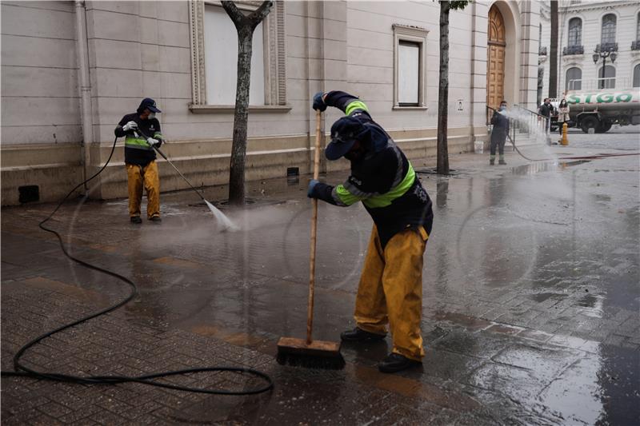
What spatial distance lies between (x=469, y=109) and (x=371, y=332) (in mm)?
18103

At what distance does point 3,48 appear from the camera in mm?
10359

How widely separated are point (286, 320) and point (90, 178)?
23.1ft

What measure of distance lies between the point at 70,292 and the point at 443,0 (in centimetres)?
1120

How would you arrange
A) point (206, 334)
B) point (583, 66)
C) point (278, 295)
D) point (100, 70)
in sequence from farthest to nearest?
1. point (583, 66)
2. point (100, 70)
3. point (278, 295)
4. point (206, 334)

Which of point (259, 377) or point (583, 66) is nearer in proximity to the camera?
point (259, 377)

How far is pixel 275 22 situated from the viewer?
46.8ft

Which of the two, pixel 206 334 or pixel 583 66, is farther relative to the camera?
pixel 583 66

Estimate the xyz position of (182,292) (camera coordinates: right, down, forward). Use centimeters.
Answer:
(-125, 72, 575)

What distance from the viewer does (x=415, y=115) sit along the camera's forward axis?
19.1 metres

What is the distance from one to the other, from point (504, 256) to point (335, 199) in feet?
12.1

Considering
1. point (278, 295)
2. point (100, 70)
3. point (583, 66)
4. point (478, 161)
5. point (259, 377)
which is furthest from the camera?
point (583, 66)

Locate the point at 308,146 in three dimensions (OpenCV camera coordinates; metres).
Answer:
(-0.28, -1.63, 15.54)

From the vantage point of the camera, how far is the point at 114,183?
11.4m

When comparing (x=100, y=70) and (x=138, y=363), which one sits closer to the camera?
(x=138, y=363)

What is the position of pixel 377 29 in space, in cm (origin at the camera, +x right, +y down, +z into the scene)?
(157, -504, 1738)

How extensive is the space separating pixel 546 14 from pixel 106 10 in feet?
172

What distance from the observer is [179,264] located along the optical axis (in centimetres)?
676

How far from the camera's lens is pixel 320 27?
1527 cm

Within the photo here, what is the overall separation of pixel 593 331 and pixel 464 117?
56.9 ft

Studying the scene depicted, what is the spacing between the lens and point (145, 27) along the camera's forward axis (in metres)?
11.8

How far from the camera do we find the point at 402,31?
715 inches

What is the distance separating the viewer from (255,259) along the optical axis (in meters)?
7.05
